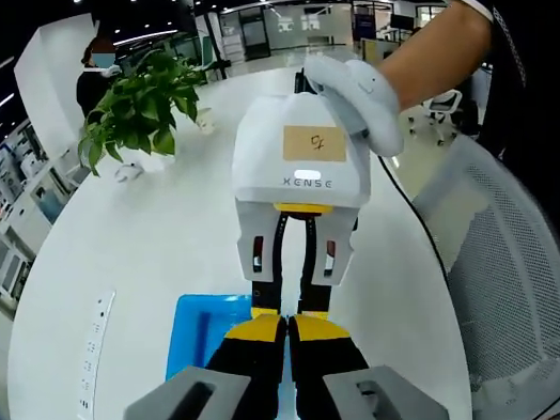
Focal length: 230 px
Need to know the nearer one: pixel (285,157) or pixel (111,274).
pixel (285,157)
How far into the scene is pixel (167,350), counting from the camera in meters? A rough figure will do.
0.25 meters
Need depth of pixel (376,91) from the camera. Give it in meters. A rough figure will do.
0.08 meters
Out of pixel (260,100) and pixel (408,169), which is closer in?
pixel (260,100)
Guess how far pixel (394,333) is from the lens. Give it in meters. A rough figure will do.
0.23 meters
